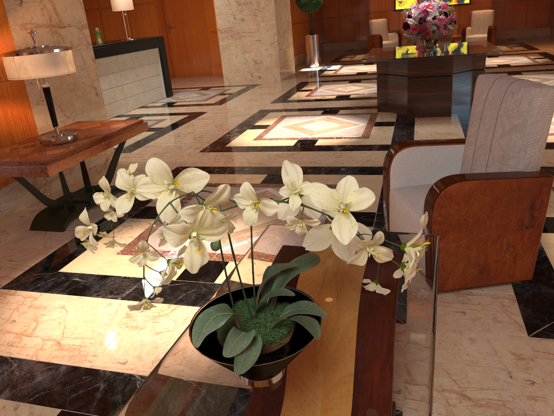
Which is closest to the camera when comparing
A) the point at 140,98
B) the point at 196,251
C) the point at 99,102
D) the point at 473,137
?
the point at 196,251

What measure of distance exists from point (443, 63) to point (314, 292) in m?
4.82

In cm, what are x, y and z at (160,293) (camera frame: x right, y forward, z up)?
(-63, 260, -57)

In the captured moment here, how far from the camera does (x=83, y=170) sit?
4142 mm

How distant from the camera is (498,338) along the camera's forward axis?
6.63 ft

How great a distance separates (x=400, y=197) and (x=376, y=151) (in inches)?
84.6

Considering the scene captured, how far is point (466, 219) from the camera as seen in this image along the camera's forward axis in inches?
86.3

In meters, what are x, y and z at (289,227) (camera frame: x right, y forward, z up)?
(0.03, 1.00, -0.08)

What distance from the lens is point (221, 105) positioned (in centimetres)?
807

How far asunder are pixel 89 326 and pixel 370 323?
1568 millimetres

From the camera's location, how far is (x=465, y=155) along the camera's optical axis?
267 centimetres

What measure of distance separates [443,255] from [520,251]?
378mm

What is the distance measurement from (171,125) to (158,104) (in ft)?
6.90

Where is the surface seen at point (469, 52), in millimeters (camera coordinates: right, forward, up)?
(2219, 5516, 1563)

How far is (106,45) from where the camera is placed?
296 inches

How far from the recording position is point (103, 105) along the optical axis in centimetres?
507

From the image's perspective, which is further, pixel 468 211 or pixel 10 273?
pixel 10 273

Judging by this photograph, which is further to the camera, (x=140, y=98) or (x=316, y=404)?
(x=140, y=98)

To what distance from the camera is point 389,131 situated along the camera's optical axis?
17.8 ft

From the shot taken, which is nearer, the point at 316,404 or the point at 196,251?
the point at 196,251

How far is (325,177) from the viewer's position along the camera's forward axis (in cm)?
414

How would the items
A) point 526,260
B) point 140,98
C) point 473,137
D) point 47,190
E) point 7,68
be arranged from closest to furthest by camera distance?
point 526,260, point 473,137, point 7,68, point 47,190, point 140,98

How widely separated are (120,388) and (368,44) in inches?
499
